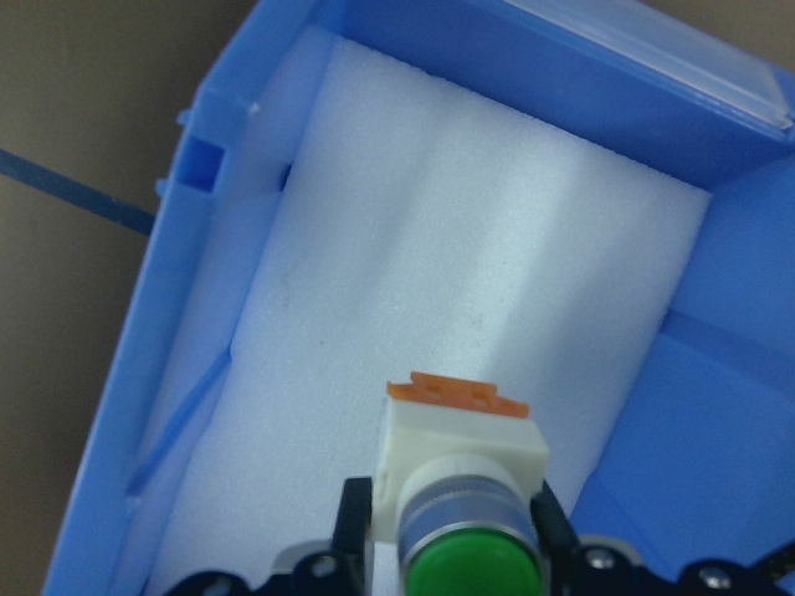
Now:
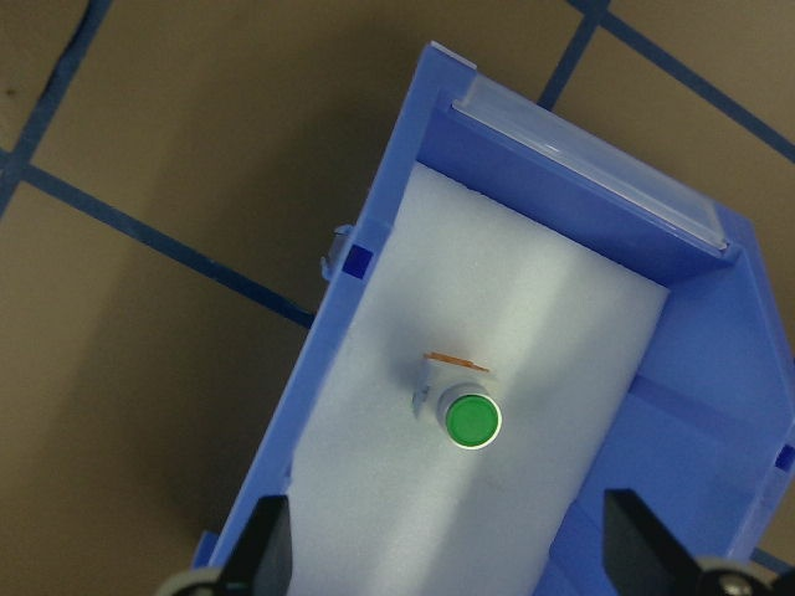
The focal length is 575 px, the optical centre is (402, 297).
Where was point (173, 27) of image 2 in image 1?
out of view
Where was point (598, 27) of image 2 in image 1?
out of view
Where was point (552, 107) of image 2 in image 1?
out of view
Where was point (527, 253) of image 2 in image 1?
[514, 158]
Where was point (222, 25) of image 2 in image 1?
out of view
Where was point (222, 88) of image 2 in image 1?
out of view
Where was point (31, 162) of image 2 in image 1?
out of view
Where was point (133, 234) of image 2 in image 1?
[12, 172]
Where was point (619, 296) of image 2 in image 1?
[643, 206]
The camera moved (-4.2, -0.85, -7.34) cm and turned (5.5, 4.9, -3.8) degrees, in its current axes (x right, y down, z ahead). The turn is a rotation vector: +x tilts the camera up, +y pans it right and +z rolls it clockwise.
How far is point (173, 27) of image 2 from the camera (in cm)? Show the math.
In image 1: out of view, so can't triangulate
Depth ≈ 30.2 cm
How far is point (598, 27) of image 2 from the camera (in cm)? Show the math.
In image 1: out of view, so can't triangulate
Depth ≈ 33.3 cm
